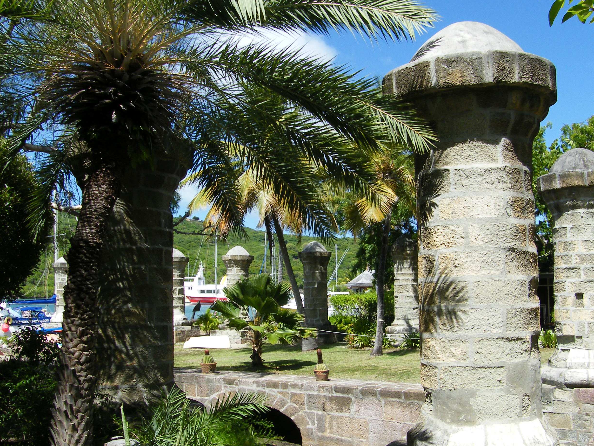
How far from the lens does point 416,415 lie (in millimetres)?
8819

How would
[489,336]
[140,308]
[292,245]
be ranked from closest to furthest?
[489,336], [140,308], [292,245]

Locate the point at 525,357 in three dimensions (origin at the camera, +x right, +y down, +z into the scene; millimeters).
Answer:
(1560, 917, 4060)

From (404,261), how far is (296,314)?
4719mm

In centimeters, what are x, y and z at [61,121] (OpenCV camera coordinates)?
(-217, -93, 574)

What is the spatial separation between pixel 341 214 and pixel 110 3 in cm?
1742

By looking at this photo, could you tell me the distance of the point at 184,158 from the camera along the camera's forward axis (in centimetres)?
655

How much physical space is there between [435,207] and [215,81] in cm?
279

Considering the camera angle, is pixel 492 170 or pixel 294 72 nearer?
pixel 492 170

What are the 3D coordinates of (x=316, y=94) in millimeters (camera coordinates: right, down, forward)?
(168, -1091, 5179)

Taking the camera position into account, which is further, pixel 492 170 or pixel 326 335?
pixel 326 335

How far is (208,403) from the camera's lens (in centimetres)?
963

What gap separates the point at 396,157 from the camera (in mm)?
15448

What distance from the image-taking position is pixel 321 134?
5.68 metres

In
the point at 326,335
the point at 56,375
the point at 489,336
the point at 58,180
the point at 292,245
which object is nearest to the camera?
the point at 489,336

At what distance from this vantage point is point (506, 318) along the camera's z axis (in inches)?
158

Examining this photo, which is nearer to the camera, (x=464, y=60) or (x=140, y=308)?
(x=464, y=60)

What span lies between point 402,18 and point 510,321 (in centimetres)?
258

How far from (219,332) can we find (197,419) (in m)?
15.7

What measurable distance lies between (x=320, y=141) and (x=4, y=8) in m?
2.75

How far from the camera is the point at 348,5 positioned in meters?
5.19

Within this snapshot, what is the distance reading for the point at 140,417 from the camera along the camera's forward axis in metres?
5.47

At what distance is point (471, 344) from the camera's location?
4.00 meters
